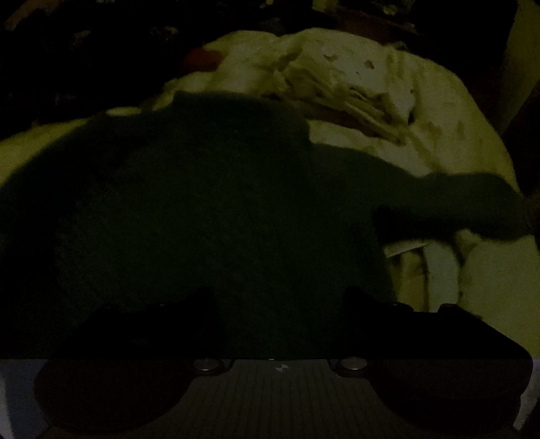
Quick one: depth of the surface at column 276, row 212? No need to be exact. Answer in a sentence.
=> The surface at column 276, row 212 is at a depth of 0.17 metres.
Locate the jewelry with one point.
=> I don't see any jewelry in this image.
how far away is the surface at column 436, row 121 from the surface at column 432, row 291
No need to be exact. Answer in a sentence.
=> distance from the surface at column 432, row 291 to the surface at column 436, row 121 is roughly 0.29 metres
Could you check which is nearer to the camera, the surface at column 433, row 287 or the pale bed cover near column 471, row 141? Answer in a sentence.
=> Between the surface at column 433, row 287 and the pale bed cover near column 471, row 141, the one closer to the camera is the surface at column 433, row 287.
